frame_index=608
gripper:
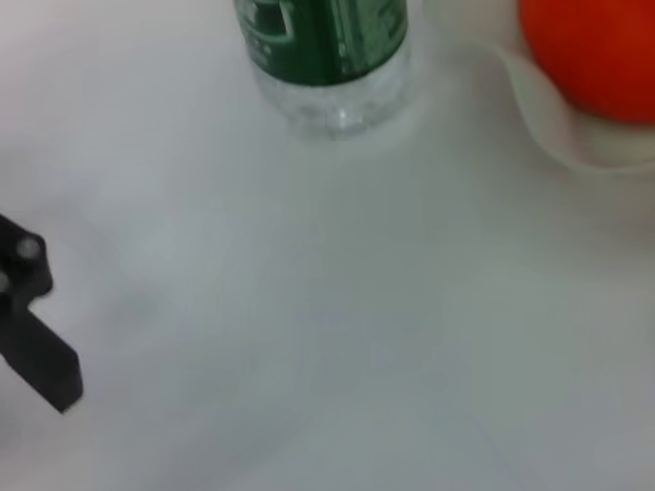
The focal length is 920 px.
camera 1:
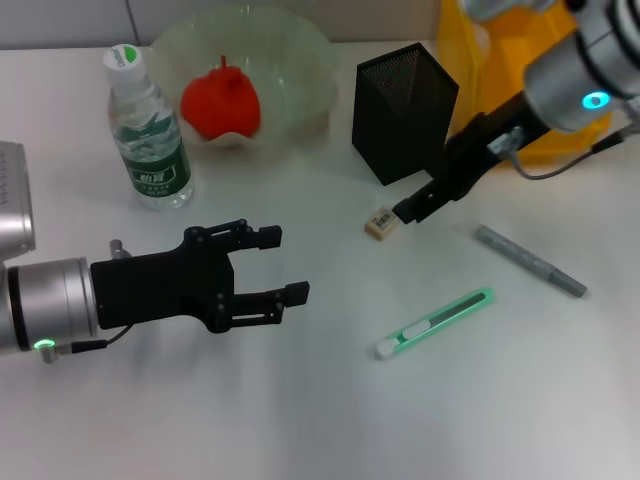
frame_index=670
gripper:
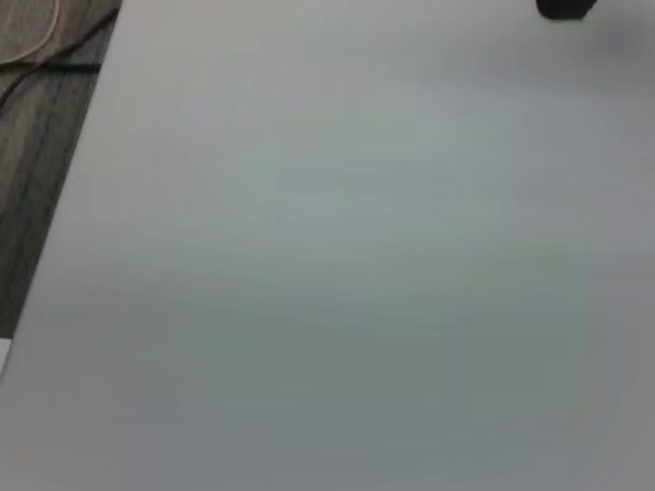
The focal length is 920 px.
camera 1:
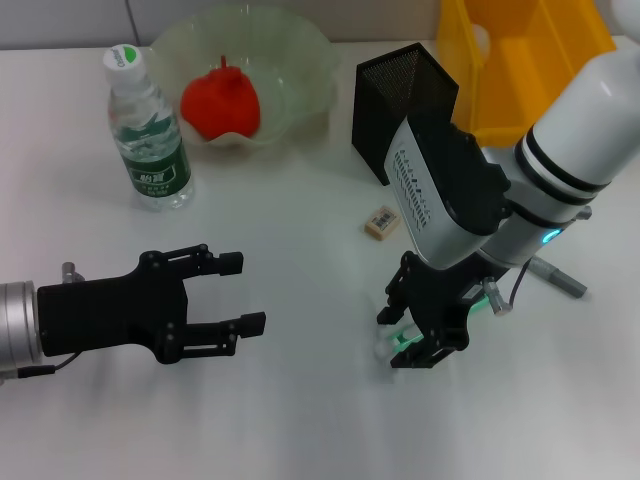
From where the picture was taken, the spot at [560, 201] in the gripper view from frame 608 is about 32.0 cm away.
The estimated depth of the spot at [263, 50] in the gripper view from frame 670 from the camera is 28.3 cm.
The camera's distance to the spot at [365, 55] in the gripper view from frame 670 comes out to 27.8 cm.
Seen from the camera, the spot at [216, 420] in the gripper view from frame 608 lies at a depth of 29.3 cm.
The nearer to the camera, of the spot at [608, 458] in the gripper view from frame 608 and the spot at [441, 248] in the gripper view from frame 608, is the spot at [608, 458] in the gripper view from frame 608.
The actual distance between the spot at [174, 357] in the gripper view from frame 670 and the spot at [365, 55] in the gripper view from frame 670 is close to 10.7 cm.
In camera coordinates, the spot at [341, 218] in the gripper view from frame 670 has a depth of 25.3 cm.
